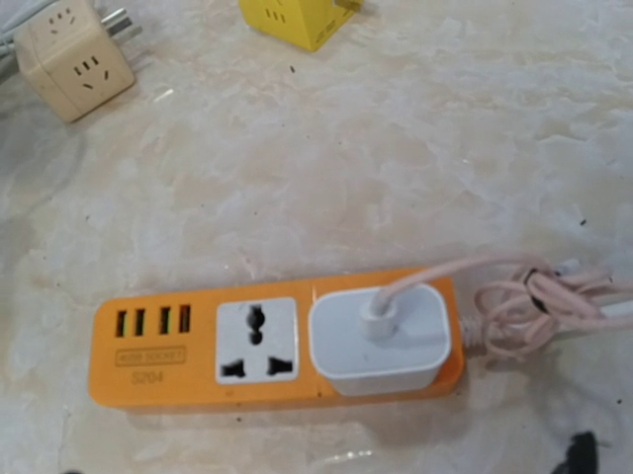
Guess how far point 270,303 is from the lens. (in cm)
~20.6 centimeters.
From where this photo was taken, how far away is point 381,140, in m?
~0.269 meters.
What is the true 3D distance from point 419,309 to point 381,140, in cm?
~13.9 centimeters.
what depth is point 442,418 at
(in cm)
~20.2 centimeters.
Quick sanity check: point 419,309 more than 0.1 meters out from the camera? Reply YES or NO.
YES.
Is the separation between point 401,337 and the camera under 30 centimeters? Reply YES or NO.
YES.
